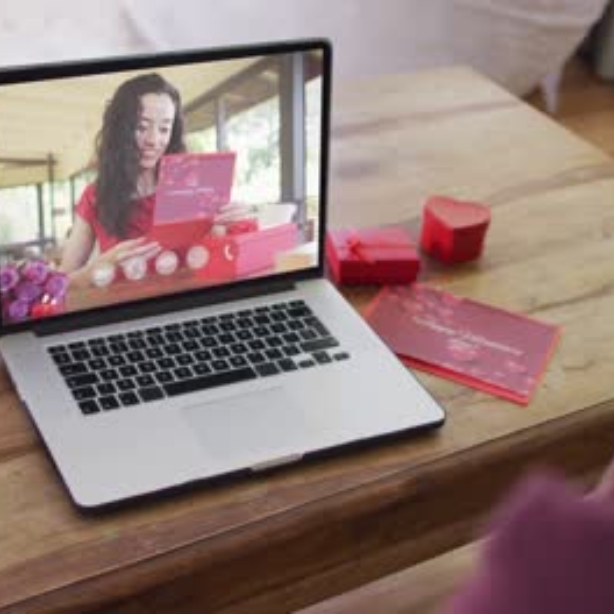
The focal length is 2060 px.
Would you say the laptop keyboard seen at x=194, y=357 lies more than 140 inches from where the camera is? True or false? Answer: false
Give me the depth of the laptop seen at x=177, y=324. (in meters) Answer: 2.042
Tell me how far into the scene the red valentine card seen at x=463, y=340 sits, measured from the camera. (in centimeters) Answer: 208.3
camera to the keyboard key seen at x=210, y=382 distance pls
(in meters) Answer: 1.965
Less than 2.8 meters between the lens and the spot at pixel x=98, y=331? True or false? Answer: true
